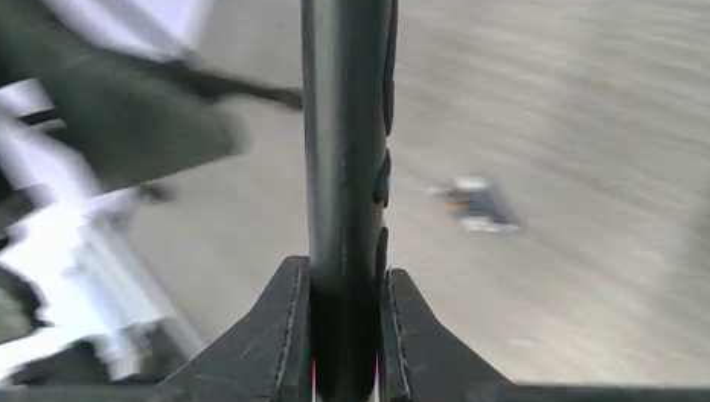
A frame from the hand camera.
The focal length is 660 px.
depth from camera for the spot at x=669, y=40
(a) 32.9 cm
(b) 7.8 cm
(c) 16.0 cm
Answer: (a) 32.9 cm
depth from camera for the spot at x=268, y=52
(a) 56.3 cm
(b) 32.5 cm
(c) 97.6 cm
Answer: (a) 56.3 cm
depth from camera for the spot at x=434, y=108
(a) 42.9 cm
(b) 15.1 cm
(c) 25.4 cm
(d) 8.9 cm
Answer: (a) 42.9 cm
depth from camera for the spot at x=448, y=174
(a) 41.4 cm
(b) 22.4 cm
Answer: (a) 41.4 cm
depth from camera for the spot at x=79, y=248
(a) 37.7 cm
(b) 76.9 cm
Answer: (b) 76.9 cm
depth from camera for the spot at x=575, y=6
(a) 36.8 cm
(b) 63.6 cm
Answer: (a) 36.8 cm
